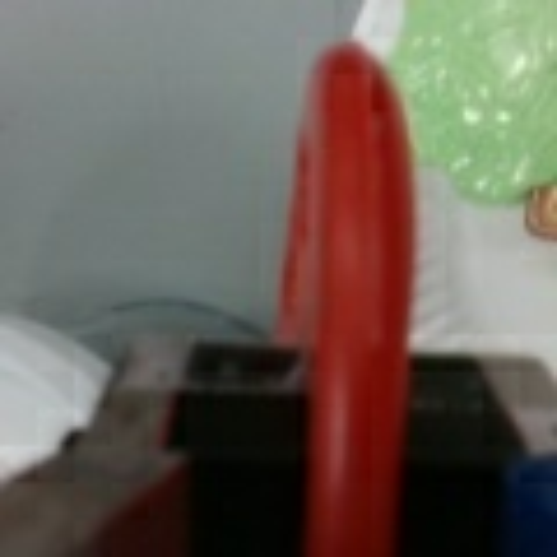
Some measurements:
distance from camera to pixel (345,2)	9.7 inches
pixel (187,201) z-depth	11.7 inches
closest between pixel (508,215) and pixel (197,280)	pixel (508,215)
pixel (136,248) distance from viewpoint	12.4 inches
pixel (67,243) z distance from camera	13.3 inches
